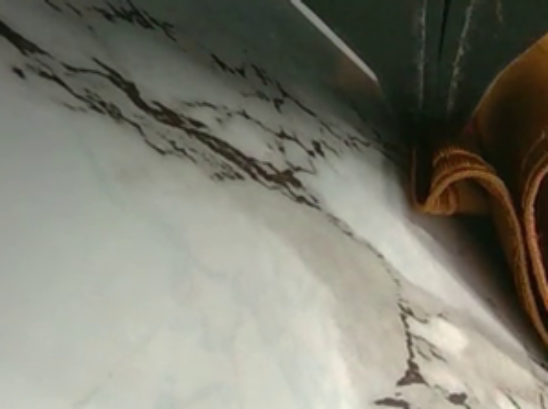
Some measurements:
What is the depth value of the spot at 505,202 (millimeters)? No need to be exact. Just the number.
139
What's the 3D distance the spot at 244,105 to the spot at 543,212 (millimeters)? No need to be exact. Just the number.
89
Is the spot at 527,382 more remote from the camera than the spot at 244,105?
Yes
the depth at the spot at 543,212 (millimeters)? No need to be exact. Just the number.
165
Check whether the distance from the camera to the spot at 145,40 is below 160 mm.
Yes
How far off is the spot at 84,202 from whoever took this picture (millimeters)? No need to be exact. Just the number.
72
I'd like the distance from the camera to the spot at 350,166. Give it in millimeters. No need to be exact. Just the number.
119
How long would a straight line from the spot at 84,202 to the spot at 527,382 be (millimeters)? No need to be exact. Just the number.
87
